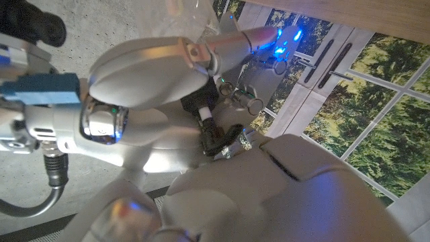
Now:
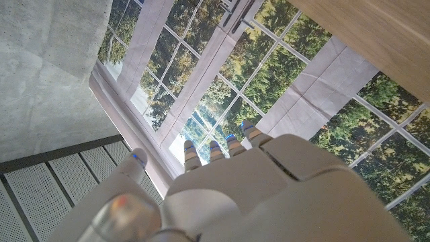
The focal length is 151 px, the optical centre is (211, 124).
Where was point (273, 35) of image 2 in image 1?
[391, 85]
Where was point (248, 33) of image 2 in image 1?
[344, 87]
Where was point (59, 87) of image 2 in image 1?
hidden
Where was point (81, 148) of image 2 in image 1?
[155, 194]
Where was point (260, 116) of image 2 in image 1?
[387, 199]
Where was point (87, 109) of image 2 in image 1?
hidden
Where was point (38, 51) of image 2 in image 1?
hidden
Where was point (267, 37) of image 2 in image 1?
[380, 87]
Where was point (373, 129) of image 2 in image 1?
out of view
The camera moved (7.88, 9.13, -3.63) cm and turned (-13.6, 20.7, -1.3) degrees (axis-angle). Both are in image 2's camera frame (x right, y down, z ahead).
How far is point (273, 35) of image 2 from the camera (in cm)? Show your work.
In image 1: (391, 85)
Lens distortion: small, but non-square pixels can throw off triangulation
Depth ≈ 49.7 cm
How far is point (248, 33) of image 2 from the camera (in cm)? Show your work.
In image 1: (344, 87)
Lens distortion: small, but non-square pixels can throw off triangulation
Depth ≈ 52.7 cm
